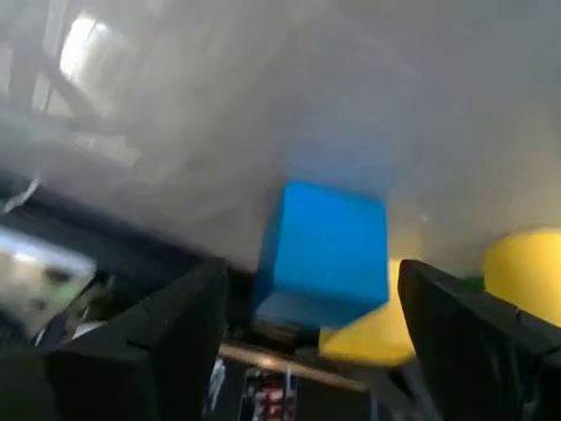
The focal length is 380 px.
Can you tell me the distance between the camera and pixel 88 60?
76 mm

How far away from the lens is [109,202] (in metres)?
0.12

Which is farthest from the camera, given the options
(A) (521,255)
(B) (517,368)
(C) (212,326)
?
(A) (521,255)

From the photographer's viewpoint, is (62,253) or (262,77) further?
(62,253)

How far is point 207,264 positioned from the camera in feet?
0.33

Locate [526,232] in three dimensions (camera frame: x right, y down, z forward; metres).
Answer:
(0.073, 0.006, 0.114)

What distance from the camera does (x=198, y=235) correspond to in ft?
0.45

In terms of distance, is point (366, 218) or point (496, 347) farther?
point (366, 218)

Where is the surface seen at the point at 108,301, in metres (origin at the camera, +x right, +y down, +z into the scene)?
(-0.067, 0.035, 0.144)

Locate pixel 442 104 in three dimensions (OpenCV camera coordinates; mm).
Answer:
(33, -22, 78)

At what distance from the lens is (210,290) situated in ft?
0.28

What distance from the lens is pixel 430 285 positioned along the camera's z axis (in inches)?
3.45

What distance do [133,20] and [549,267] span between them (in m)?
0.12

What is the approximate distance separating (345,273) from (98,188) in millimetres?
80

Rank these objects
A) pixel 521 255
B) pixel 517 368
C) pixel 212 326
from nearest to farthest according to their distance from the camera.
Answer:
pixel 517 368
pixel 212 326
pixel 521 255

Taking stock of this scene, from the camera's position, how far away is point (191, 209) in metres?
0.12

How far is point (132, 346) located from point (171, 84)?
0.05 metres

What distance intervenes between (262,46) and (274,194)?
0.158 feet

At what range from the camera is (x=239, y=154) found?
97 millimetres

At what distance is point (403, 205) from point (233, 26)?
0.07 m

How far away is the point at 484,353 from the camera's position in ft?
0.23

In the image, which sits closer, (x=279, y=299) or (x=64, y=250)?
(x=279, y=299)
